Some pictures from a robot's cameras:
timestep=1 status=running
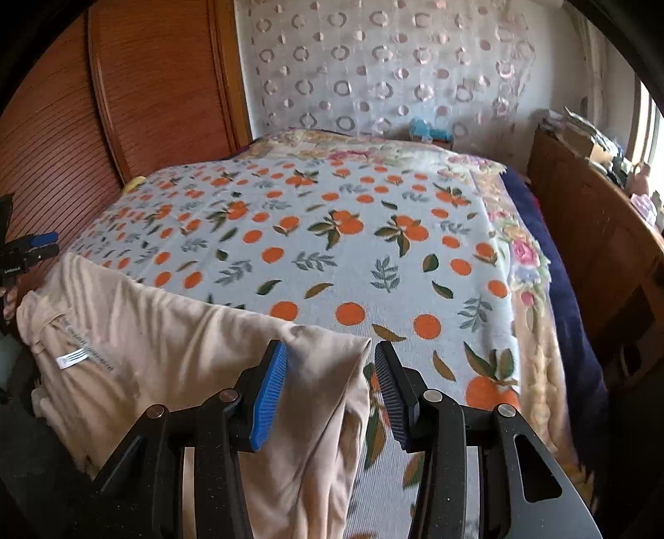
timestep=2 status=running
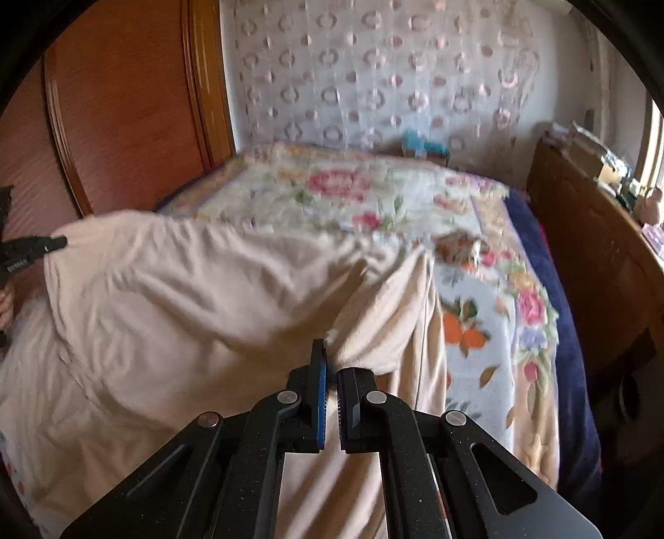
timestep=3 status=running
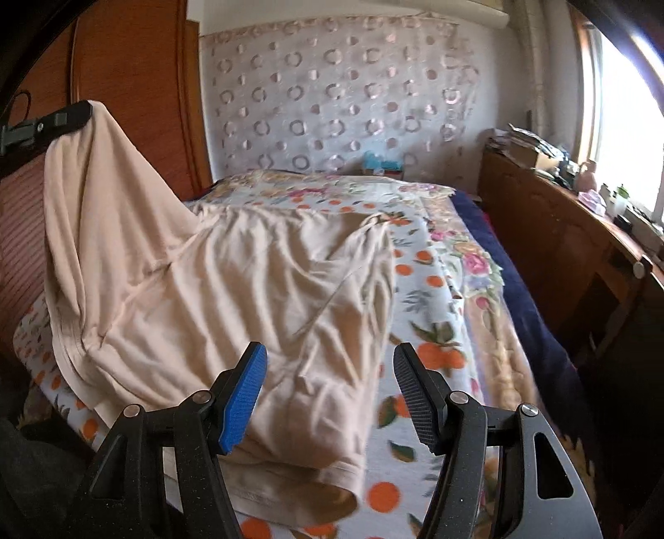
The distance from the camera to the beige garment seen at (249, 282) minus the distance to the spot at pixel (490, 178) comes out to -50.0 inches.
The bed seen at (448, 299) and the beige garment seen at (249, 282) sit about 7.3 inches from each other.
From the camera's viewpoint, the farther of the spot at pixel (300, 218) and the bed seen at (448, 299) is the spot at pixel (300, 218).
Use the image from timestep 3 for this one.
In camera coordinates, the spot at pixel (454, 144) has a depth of 61.9 inches.
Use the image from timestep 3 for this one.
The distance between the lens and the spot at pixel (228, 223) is 13.2 inches.
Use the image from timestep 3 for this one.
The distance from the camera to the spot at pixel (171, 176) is 40.6 inches.
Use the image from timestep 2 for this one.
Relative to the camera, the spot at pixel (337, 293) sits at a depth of 7.7 inches.
